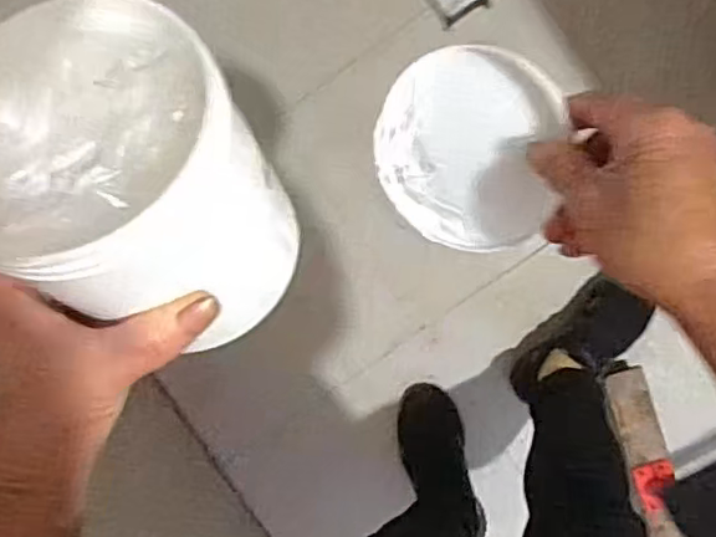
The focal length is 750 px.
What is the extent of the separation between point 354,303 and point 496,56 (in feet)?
2.526

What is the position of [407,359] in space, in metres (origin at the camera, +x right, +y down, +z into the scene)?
(0.075, 0.138, 1.132)

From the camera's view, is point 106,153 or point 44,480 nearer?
point 106,153

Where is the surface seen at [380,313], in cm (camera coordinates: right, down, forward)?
(3.6, 6.9, 113.9)

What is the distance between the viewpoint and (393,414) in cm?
113.3

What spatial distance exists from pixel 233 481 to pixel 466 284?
0.473m

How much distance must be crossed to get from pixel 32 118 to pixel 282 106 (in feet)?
2.877

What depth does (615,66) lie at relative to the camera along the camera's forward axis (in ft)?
3.553

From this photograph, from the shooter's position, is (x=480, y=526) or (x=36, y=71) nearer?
(x=36, y=71)

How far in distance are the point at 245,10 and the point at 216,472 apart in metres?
0.724

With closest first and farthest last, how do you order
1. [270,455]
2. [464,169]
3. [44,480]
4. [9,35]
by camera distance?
[9,35] → [44,480] → [464,169] → [270,455]

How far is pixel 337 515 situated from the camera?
114.2 centimetres

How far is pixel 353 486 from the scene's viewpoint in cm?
114.1

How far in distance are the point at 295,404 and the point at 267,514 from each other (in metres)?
0.172

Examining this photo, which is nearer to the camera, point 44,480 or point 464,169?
point 44,480

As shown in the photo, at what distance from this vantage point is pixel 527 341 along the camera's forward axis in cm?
108.3

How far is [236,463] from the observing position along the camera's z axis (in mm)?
1181

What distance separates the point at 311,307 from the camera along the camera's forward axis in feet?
3.846

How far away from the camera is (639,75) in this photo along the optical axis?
3.477ft

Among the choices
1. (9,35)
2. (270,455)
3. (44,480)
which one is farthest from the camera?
(270,455)

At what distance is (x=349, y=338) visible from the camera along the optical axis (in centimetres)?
115.5

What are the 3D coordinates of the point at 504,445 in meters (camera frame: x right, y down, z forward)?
(0.216, 0.262, 1.095)

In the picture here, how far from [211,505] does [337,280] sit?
15.64 inches
